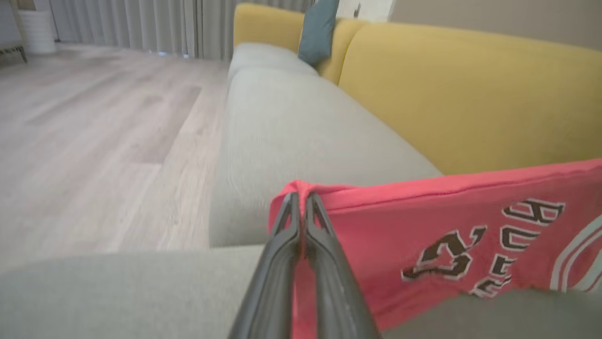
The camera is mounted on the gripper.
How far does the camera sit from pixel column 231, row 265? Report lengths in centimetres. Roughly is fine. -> 25 cm
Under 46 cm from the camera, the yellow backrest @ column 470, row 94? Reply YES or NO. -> NO
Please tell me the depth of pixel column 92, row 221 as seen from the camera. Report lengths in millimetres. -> 681 mm
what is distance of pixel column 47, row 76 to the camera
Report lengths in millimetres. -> 1600 mm
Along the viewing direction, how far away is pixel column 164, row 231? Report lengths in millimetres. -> 703 mm
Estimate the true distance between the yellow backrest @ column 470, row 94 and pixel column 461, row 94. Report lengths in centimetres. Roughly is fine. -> 3 cm
